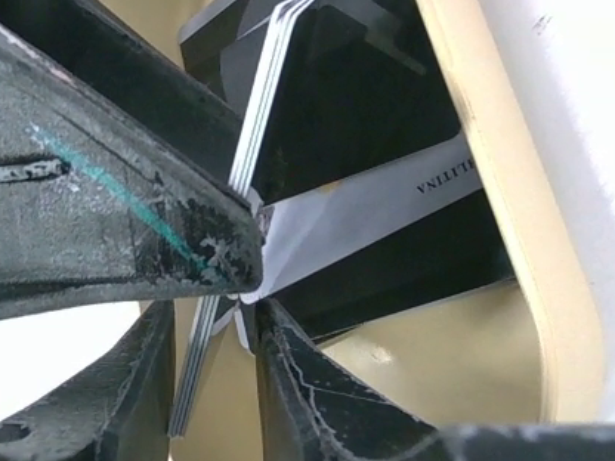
depth gap pixel (500, 80) vs pixel (611, 452): 10.6 cm.
pixel (37, 173) depth estimate: 9.7 cm.
lens-to-pixel (435, 333) distance: 16.6 cm.
pixel (191, 290) distance to camera: 10.5 cm.
